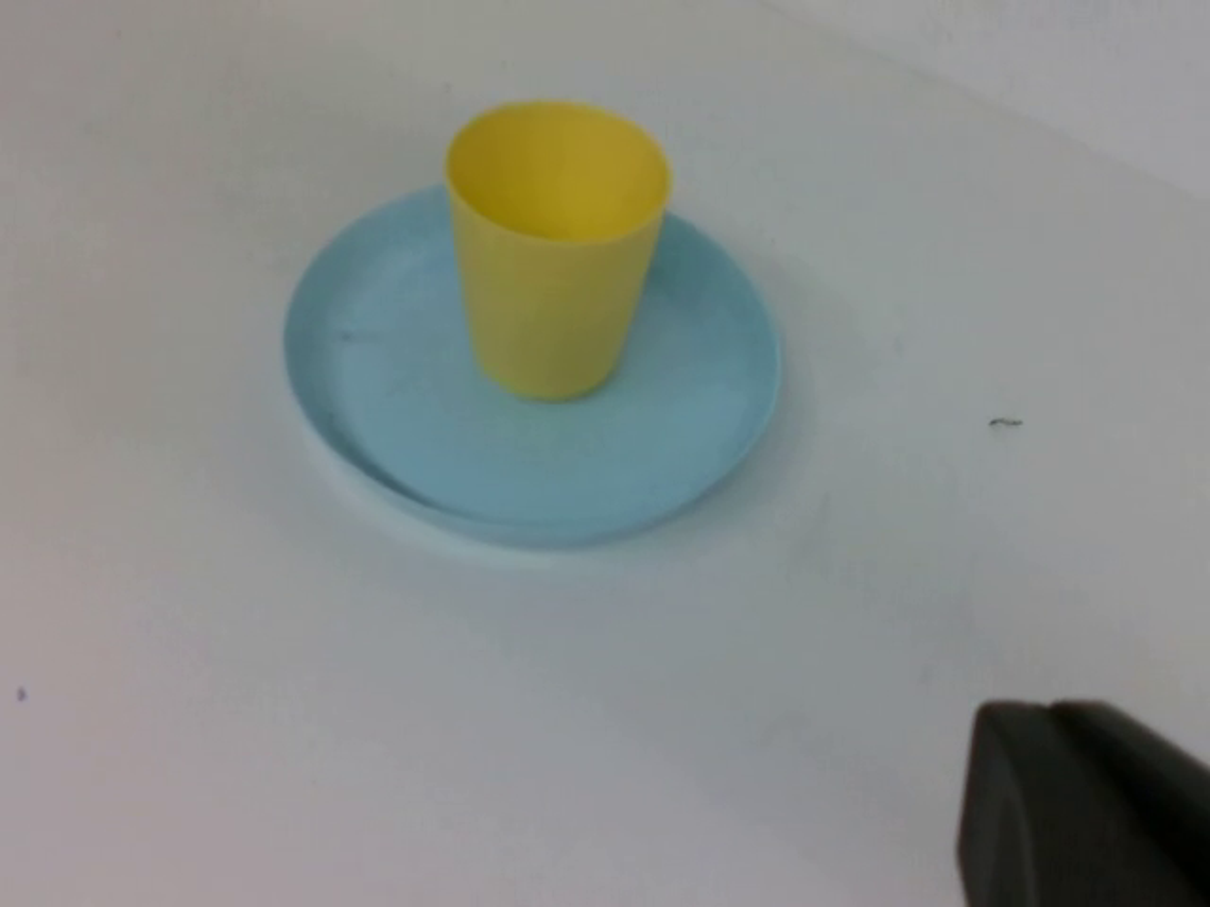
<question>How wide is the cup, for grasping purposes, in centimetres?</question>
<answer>Something like 6.6 cm.</answer>
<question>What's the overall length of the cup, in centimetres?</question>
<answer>Around 10.5 cm long.</answer>
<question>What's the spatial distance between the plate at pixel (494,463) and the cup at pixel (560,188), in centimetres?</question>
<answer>Estimated: 10.6 cm.</answer>
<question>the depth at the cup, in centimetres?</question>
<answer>Somewhere near 42.3 cm.</answer>
